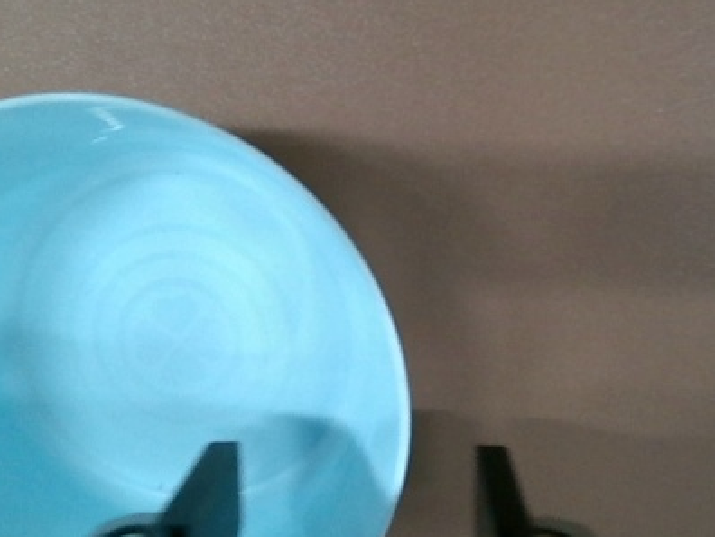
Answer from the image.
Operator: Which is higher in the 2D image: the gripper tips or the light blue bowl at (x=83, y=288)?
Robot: The light blue bowl at (x=83, y=288).
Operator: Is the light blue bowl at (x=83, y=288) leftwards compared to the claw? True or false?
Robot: True.
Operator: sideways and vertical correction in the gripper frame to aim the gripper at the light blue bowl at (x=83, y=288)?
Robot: 6.8 centimeters left, then 4.4 centimeters up.
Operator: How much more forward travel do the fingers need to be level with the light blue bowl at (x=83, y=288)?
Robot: 1.1 centimeters.
